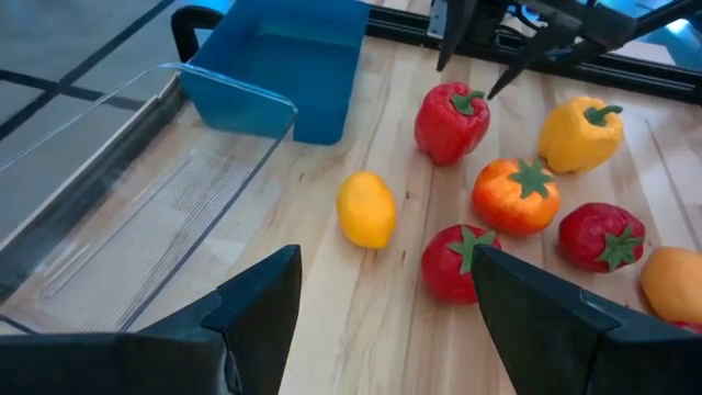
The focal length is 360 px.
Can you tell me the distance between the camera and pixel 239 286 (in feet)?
0.252

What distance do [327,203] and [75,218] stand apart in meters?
0.240

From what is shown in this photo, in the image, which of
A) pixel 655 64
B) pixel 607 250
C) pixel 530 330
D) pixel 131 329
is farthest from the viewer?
pixel 655 64

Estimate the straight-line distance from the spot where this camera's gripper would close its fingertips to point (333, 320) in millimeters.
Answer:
208

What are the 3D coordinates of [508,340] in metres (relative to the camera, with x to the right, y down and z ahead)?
(0.038, 0.034, 0.086)

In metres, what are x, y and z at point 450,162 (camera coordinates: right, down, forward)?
(0.109, -0.044, 0.405)

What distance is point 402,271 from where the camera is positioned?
0.333 m

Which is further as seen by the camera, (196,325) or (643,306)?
(643,306)

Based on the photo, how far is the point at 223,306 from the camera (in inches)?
2.68

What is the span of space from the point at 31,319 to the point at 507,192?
0.415 metres

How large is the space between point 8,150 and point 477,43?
1833mm

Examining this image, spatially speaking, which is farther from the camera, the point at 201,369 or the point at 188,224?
the point at 188,224

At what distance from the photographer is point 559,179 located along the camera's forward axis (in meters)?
0.426

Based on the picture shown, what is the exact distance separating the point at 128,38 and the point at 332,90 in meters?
2.118

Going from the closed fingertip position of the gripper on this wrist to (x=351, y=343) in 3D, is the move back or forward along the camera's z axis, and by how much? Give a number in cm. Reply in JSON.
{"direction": "forward", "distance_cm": 17.9}

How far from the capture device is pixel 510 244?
1.186 ft

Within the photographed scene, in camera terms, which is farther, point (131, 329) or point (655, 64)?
point (655, 64)

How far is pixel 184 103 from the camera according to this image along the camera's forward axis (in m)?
0.441

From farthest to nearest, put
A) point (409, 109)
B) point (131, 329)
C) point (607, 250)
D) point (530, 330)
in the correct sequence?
point (409, 109) → point (607, 250) → point (131, 329) → point (530, 330)

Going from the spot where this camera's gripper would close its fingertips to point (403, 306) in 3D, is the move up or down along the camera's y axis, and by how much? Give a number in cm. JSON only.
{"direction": "down", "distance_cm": 7.3}

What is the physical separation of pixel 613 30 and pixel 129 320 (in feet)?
1.441

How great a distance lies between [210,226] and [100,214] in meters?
0.110

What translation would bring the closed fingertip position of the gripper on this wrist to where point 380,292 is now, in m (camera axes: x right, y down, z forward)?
(0.013, 0.062, 0.208)

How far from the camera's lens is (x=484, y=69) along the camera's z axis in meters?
0.561

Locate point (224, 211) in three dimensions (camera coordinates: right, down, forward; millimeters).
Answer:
(-127, 10, 347)

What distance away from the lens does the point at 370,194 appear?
0.323m

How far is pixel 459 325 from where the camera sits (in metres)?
0.305
